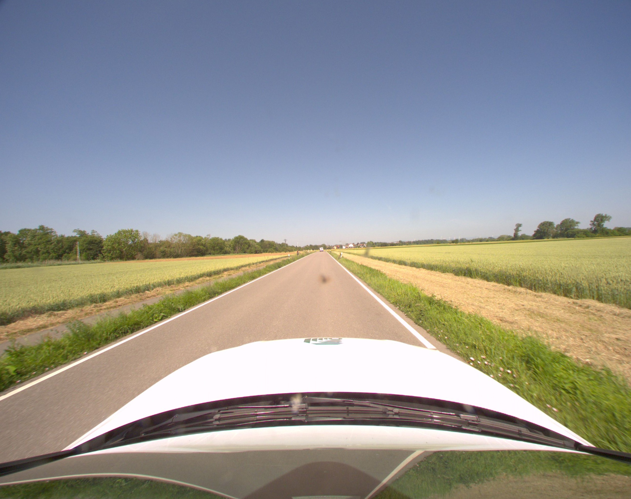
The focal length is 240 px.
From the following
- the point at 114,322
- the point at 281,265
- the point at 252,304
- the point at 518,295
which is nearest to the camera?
the point at 114,322

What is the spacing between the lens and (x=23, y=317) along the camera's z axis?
7.40 m

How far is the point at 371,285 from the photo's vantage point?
9.28 metres

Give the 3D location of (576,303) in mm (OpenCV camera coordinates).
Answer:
(8044, 1705, 7412)

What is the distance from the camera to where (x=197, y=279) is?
17.3 m

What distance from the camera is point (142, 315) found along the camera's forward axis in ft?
18.7

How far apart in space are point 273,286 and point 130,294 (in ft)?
23.8

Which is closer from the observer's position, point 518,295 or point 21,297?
point 518,295

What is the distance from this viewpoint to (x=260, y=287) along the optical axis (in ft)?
34.4

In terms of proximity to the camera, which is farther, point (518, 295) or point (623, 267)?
point (623, 267)

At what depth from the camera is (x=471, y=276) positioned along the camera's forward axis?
1326 centimetres

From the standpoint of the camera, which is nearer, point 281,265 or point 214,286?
point 214,286

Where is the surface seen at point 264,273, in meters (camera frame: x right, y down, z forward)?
(-3.93, 1.81, 16.87)

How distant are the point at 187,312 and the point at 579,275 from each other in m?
13.4

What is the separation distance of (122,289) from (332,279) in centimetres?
998

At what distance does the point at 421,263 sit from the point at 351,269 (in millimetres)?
7591

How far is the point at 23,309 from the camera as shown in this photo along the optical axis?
7.50 metres

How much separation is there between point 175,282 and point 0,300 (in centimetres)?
667

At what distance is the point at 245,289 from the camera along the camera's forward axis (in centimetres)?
998

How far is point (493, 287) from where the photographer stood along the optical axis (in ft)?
34.2

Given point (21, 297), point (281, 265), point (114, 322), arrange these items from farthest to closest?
1. point (281, 265)
2. point (21, 297)
3. point (114, 322)

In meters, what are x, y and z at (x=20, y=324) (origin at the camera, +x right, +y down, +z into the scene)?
(-8.64, 2.16, 6.81)

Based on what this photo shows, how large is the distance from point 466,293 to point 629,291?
4087 mm
